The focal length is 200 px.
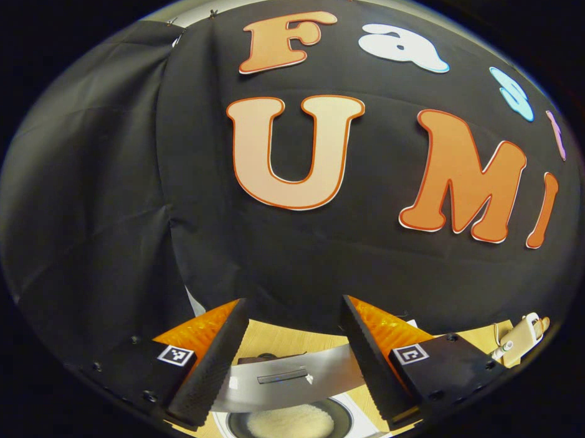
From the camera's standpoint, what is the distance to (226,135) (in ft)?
1.40

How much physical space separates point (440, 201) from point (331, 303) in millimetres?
414

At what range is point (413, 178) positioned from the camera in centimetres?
34.4

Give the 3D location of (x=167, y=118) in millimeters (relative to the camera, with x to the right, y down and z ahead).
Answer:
(-354, -327, 415)

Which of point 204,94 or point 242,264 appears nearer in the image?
point 204,94

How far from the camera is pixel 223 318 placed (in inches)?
4.39

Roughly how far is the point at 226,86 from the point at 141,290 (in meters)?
0.71

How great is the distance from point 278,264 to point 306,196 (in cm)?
22.0

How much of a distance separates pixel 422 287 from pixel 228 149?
633 mm

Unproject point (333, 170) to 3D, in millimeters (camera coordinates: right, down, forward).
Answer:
(83, -112, 388)

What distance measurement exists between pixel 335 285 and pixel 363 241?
0.523ft

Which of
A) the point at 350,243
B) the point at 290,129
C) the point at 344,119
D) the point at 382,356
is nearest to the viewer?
the point at 382,356

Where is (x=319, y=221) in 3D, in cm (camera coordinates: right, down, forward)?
(5.9, 0.7, 43.8)

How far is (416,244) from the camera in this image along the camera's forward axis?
15.10 inches

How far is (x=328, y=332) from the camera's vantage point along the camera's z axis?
1.854ft

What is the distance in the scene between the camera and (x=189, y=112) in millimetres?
411

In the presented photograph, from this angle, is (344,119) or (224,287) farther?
(224,287)

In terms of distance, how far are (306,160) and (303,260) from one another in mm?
269

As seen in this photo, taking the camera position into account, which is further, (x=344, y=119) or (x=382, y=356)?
(x=344, y=119)

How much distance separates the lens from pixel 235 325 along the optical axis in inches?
4.45

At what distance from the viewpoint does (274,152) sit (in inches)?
16.12

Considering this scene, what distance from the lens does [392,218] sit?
38.5 centimetres

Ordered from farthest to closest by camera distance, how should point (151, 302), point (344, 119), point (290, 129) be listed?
point (151, 302)
point (290, 129)
point (344, 119)
